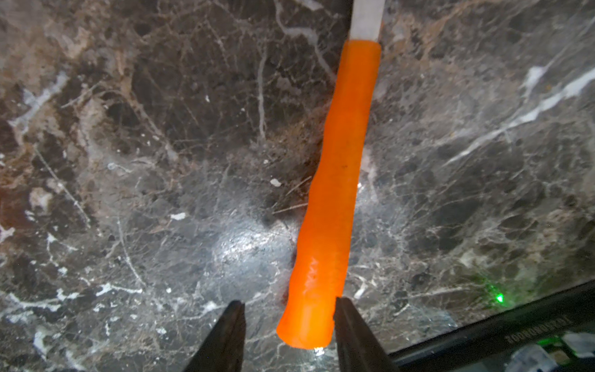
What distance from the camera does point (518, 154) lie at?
0.112 metres

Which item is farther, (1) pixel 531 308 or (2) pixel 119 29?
(1) pixel 531 308

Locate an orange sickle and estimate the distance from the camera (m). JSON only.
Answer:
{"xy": [339, 175], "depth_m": 0.101}

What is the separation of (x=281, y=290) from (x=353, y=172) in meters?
0.083

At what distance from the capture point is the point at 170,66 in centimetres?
10.0

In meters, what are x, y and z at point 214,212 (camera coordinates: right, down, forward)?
(-0.045, 0.013, 0.123)

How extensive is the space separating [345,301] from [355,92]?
77mm

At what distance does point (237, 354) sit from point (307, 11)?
12.9 cm

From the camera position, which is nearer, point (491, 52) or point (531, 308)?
point (491, 52)

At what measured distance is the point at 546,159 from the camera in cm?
11.3

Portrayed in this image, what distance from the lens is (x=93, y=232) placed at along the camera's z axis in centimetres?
12.8

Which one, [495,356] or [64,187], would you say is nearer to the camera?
[64,187]

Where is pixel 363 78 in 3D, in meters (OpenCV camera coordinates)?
(0.027, -0.041, 0.093)

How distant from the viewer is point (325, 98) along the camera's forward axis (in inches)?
4.10

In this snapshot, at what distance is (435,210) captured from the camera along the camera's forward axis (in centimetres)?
12.2

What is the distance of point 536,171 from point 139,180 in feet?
0.657

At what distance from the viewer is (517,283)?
0.136 meters

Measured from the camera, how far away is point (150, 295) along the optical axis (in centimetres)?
14.1
